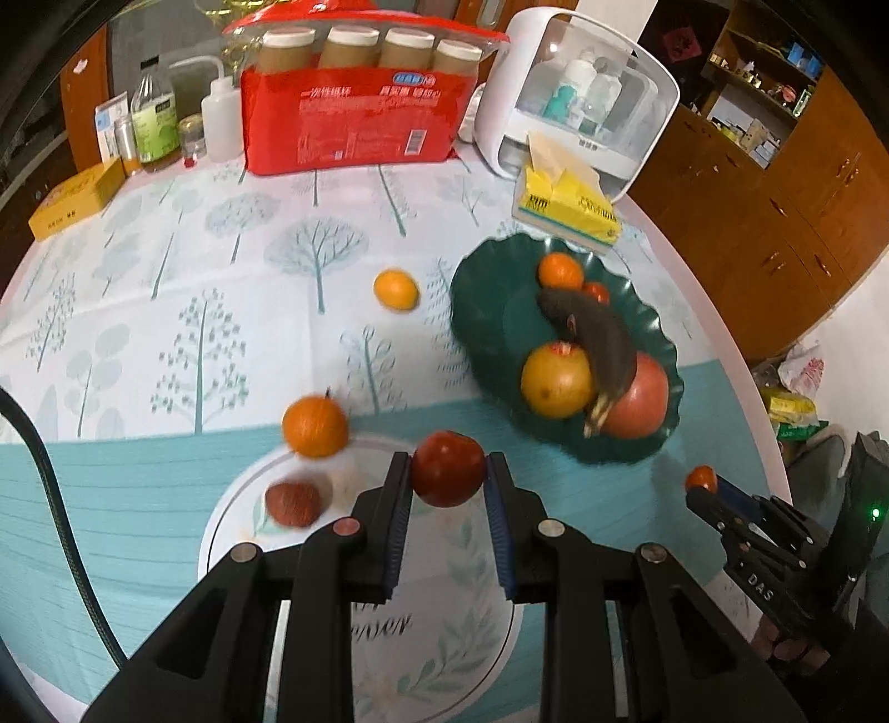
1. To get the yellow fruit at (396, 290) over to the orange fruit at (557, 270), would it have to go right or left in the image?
Right
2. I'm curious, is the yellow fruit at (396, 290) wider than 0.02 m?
Yes
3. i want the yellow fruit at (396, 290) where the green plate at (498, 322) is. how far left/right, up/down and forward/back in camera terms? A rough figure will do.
0.08 m right, then 0.02 m down, then 0.03 m forward
